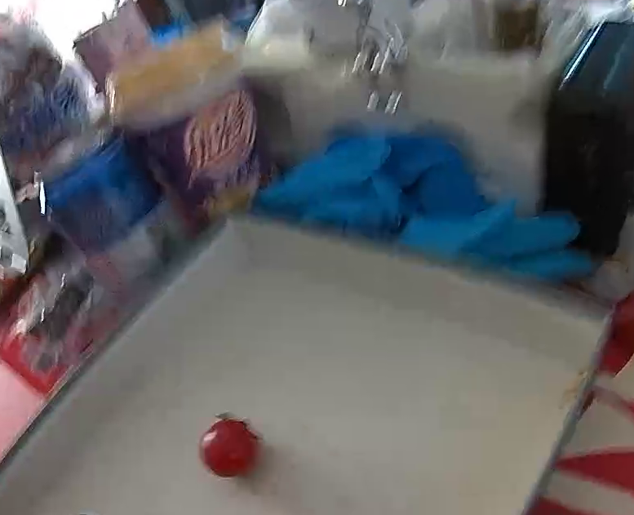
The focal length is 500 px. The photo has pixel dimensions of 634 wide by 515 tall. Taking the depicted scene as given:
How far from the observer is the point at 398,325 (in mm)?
220

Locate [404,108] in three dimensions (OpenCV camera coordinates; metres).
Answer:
(0.040, -0.071, 0.227)

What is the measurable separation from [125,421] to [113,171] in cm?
12.6

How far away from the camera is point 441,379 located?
0.631 ft

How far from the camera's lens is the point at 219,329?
10.06 inches

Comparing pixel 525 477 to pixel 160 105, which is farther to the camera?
pixel 160 105

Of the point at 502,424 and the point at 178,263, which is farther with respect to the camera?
the point at 178,263

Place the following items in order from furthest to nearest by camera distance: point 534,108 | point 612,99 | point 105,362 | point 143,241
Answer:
1. point 143,241
2. point 105,362
3. point 534,108
4. point 612,99

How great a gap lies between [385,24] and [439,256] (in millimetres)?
106

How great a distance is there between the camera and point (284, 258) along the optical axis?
0.265m

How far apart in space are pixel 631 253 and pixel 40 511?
300 millimetres

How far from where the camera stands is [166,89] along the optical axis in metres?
0.234

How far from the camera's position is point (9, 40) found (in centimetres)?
31.0

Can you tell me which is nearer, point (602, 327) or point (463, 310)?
point (602, 327)

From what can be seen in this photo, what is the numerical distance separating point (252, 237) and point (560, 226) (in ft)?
0.516

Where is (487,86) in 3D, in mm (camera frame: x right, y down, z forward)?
(70, -75, 197)

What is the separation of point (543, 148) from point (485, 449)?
132mm

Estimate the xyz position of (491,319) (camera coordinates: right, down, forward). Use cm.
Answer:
(7.0, 2.3, 19.2)

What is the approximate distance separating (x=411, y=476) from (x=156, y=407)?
0.427ft

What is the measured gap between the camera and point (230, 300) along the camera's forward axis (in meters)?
0.270

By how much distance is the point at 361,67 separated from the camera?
0.221m

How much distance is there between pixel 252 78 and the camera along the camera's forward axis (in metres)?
0.278

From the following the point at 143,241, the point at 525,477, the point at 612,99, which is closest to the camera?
the point at 525,477
